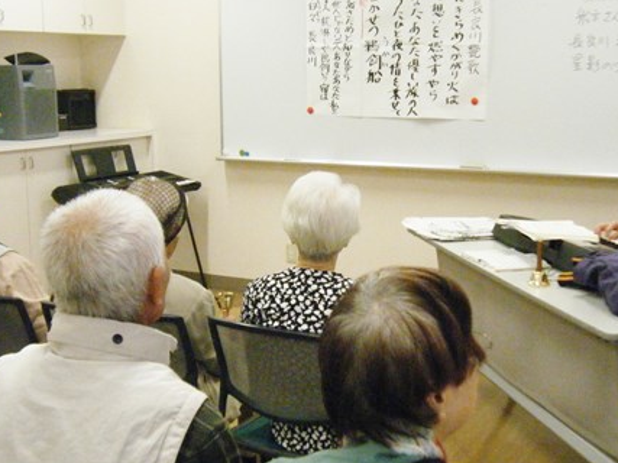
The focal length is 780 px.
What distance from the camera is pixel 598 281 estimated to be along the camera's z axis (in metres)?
2.36

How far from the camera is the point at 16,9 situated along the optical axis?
4456 mm

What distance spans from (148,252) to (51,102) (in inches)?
147

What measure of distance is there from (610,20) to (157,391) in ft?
11.3

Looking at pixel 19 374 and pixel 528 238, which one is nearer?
pixel 19 374

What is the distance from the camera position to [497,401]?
359cm

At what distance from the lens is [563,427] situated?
8.76ft

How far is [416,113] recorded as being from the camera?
173 inches

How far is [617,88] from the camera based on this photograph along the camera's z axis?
3.92 metres

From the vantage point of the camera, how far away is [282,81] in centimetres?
473

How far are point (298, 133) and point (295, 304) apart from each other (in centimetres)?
283

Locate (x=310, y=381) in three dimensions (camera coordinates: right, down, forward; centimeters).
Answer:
(0, 37, 196)

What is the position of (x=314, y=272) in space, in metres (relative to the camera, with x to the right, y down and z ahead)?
(0.02, 0.11, 2.08)

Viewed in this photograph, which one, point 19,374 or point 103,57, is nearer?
point 19,374

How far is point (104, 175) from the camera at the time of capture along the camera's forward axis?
16.0 feet

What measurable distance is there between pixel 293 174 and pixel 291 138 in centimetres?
23

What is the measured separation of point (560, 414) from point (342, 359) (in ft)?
6.43

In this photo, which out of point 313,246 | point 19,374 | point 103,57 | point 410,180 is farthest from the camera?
point 103,57

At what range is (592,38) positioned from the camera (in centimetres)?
393

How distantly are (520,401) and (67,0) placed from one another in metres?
3.58

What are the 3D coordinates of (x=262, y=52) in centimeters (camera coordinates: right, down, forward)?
(-28, -109, 476)

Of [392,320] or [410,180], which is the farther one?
[410,180]

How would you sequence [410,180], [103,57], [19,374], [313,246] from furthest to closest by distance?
[103,57]
[410,180]
[313,246]
[19,374]
